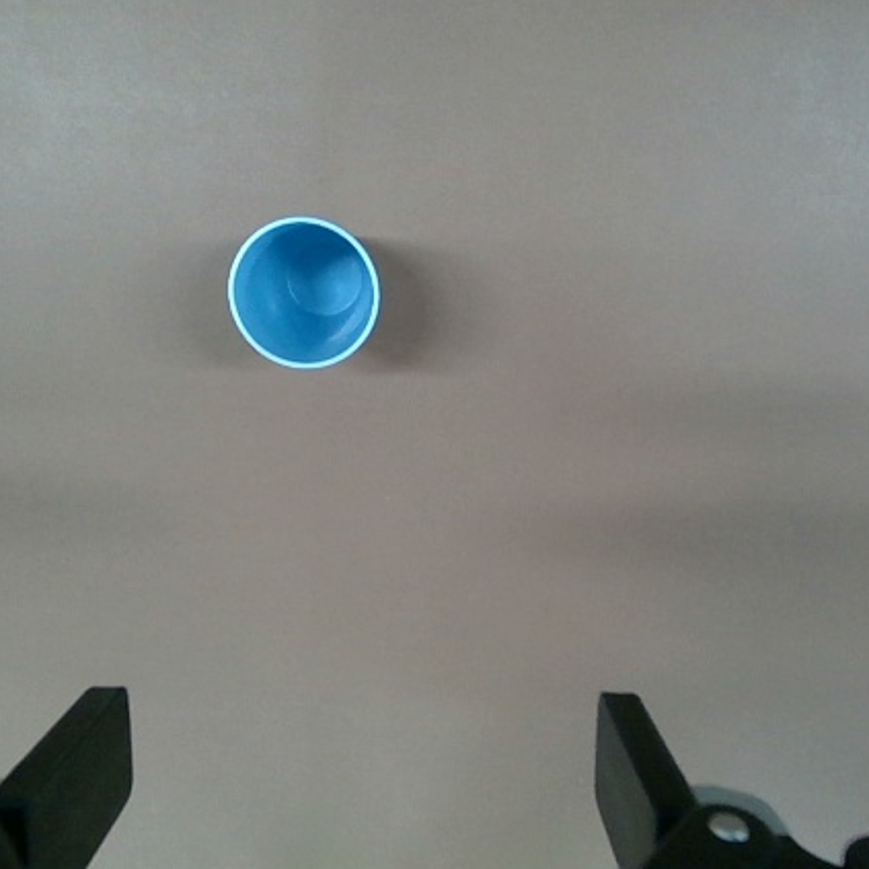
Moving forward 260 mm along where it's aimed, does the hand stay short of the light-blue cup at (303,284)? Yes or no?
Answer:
yes
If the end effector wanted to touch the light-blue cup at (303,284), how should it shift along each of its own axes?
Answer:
left: 6.2 cm, then up: 10.5 cm, then forward: 35.4 cm
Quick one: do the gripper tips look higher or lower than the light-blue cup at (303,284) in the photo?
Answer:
lower
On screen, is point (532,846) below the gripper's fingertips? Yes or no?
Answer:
yes
